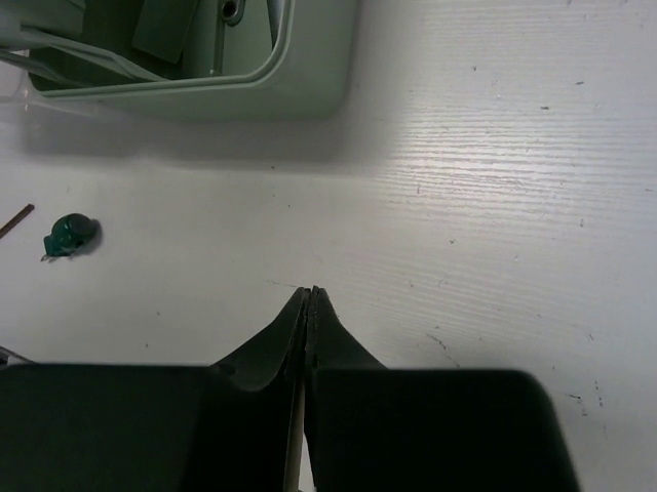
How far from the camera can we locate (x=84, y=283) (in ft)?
1.39

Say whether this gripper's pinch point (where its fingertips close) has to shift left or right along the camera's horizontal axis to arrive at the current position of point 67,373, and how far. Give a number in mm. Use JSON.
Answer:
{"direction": "left", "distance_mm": 16}

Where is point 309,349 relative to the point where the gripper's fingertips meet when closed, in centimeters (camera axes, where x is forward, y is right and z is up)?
(-6.0, 0.2, -0.5)

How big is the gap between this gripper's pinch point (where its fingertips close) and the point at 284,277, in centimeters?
17.2

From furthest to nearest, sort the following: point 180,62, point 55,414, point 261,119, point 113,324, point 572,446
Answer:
point 113,324 → point 180,62 → point 261,119 → point 572,446 → point 55,414

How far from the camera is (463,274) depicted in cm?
26.2

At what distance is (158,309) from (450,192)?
281mm

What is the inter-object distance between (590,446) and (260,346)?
0.24 m

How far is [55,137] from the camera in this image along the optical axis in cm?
44.8

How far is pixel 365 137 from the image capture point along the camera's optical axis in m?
0.29

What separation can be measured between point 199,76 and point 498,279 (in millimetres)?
294

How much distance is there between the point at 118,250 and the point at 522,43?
38.8 centimetres

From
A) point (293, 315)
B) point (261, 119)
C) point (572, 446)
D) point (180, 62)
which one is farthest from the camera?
point (180, 62)

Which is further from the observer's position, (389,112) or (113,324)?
(113,324)

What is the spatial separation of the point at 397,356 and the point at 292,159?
0.556 feet

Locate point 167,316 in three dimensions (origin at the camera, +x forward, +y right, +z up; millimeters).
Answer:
(373, -150, -60)

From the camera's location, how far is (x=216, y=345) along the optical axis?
1.142 ft

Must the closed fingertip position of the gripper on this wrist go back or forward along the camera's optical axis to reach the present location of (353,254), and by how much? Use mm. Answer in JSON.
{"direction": "forward", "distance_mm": 146}

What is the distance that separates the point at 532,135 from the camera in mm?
246

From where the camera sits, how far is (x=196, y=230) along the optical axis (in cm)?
35.9

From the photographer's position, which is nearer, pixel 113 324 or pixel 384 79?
pixel 384 79

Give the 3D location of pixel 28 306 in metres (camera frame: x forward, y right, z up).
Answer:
(0.467, -0.353, -0.065)

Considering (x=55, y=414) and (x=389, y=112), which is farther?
(x=389, y=112)

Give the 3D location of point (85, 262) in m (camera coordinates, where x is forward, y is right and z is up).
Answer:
(0.424, -0.258, -0.011)

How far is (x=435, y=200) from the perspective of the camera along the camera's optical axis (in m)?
0.27

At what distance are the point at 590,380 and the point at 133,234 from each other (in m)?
0.39

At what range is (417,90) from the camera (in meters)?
0.28
